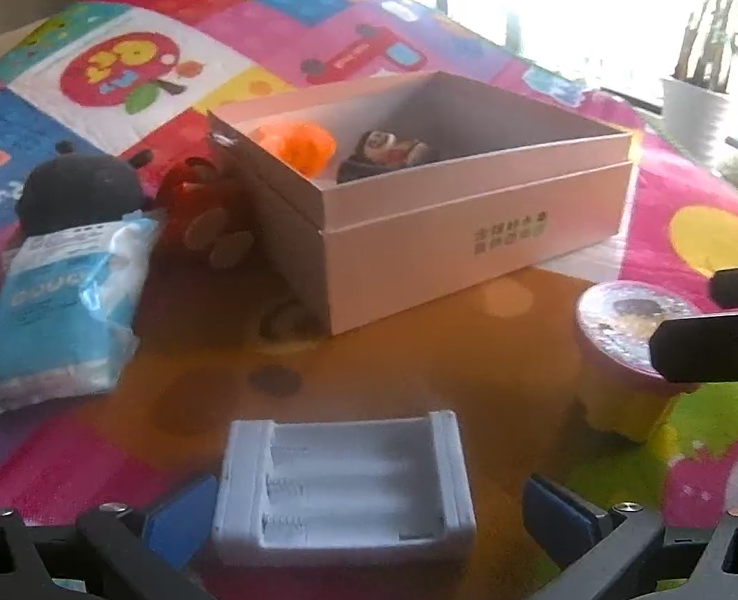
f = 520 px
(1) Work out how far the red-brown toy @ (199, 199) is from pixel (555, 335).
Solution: I'd say 0.19 m.
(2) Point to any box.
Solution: (436, 227)
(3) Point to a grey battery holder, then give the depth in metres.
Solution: (342, 484), 0.14 m
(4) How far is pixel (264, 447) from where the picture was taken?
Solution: Roughly 0.15 m.
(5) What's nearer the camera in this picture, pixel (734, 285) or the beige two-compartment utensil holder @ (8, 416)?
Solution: I can't tell, because I don't see any beige two-compartment utensil holder.
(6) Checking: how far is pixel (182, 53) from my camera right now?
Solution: 0.49 m or so.
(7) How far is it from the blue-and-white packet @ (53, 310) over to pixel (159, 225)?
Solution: It's about 0.09 m.
